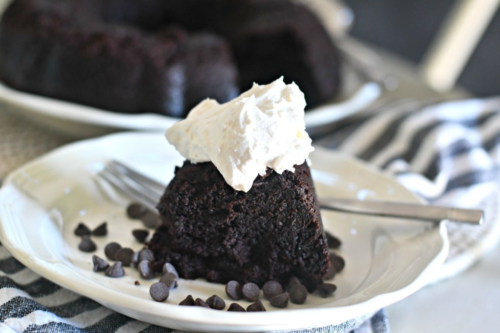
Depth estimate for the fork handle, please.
Relative to the camera, the fork handle sits at a depth of 381 mm.
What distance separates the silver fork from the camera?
In camera coordinates, the silver fork has a depth of 394 mm.
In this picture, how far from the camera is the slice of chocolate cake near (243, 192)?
Seen from the camera, the slice of chocolate cake near (243, 192) lies at a depth of 347 mm.
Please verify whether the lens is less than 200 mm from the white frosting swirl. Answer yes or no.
No.
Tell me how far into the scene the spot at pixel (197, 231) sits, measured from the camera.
The spot at pixel (197, 231) appears at a camera distance of 359 mm.
